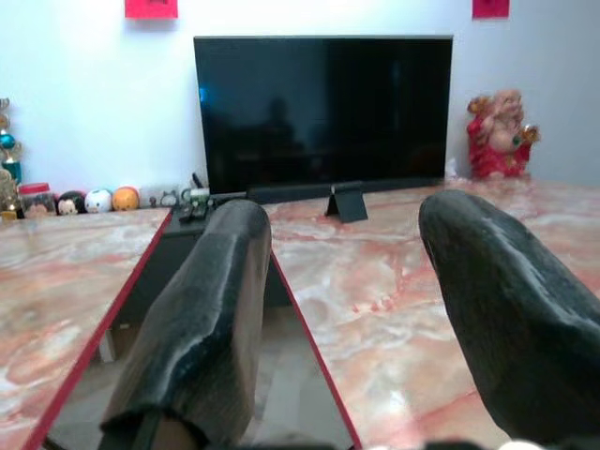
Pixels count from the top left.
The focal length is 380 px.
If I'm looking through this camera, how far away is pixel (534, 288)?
62 millimetres
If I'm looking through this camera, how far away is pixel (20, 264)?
647 millimetres
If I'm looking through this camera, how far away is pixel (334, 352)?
367 millimetres
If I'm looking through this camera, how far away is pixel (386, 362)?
346 millimetres
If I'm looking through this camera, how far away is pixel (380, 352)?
360 millimetres
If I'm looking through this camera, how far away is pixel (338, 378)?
331 millimetres
